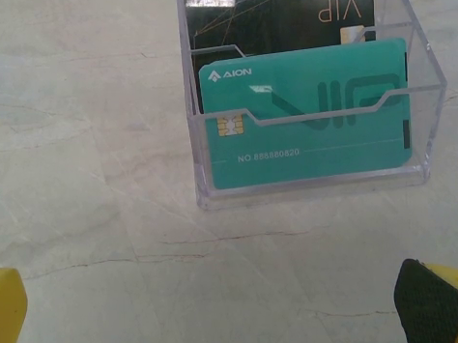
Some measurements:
Sighting down the gripper, is the card at <311, 11> within 4 cm of that line? True or false?
Answer: false
how far ahead of the gripper tips is the card at <311, 11> along its axis
(Unit: cm)
Answer: That'd be 11.4 cm.
